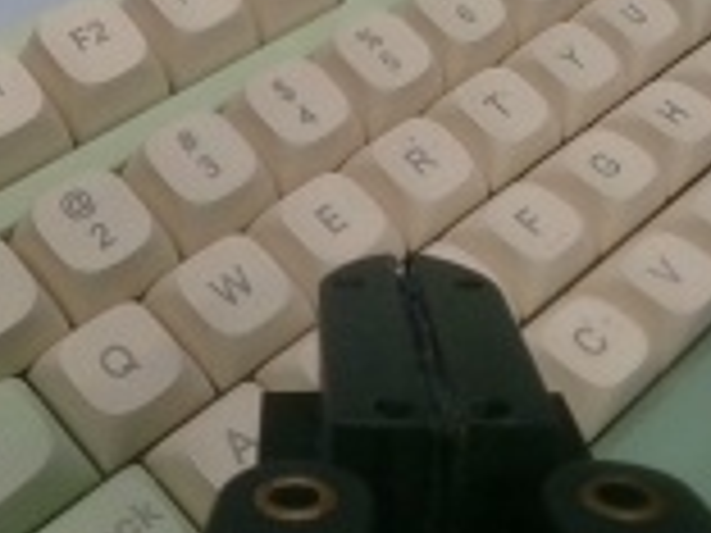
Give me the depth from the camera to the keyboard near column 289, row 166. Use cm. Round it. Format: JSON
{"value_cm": 15}
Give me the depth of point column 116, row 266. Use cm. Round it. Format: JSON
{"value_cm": 13}
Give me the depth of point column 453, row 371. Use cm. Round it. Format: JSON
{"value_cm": 8}
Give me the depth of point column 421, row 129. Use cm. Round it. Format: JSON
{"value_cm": 16}
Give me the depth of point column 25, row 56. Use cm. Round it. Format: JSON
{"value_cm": 15}
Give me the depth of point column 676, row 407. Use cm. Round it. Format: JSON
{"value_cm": 14}
